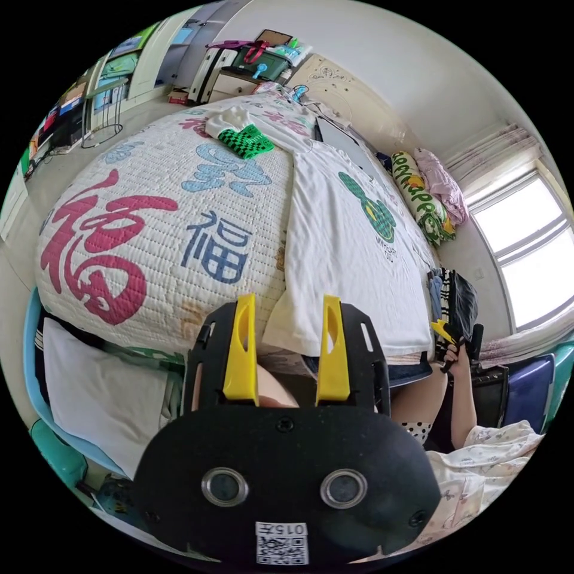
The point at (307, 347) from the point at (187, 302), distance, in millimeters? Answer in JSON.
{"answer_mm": 198}
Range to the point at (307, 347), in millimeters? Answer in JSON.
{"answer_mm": 266}
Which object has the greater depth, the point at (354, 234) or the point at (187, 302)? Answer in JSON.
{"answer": "point at (354, 234)"}
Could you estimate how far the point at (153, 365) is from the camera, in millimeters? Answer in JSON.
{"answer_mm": 380}
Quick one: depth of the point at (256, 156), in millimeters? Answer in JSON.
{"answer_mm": 400}
